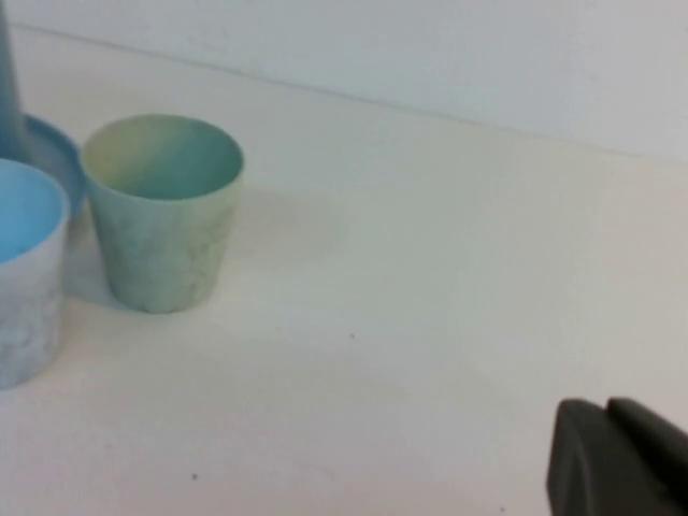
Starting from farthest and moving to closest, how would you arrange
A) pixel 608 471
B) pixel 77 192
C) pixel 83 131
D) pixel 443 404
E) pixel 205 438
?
pixel 83 131 → pixel 77 192 → pixel 443 404 → pixel 205 438 → pixel 608 471

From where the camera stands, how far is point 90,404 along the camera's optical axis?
0.309 meters

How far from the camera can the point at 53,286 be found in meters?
0.282

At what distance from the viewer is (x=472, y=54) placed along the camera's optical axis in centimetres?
57.9

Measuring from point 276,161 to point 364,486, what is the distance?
0.277m

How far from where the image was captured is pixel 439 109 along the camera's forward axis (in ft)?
2.019

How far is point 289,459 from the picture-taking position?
306 mm

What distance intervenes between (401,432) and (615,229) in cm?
28.5

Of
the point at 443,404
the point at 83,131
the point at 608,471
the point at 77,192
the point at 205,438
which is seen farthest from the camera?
the point at 83,131

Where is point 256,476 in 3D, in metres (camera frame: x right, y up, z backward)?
(-0.039, -0.093, -0.296)

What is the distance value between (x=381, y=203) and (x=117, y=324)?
216 millimetres

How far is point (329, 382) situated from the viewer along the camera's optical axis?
34.4 centimetres

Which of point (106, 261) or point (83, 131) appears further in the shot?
point (83, 131)

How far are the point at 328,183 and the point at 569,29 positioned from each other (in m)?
0.255

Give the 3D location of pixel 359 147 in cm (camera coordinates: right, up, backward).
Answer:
(1.5, 10.3, -54.0)

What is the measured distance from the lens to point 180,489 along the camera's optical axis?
0.285 metres

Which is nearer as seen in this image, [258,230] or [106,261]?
[106,261]

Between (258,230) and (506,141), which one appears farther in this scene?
(506,141)

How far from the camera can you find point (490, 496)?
0.311 meters

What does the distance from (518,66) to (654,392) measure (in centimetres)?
32.4

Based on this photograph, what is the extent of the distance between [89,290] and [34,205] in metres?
0.073

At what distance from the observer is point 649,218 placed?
1.757 ft

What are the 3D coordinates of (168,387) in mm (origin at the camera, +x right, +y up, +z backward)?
(-86, -57, -323)
